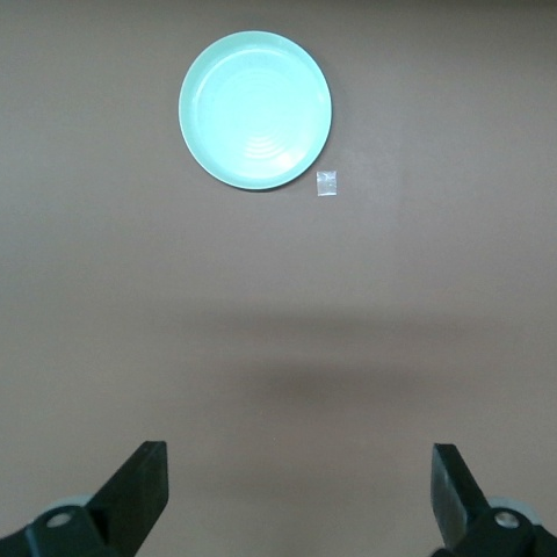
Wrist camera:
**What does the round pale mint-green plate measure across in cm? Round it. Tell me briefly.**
It's about 19 cm across.

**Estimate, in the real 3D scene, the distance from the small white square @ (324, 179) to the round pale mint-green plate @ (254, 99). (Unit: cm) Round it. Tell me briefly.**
Around 13 cm.

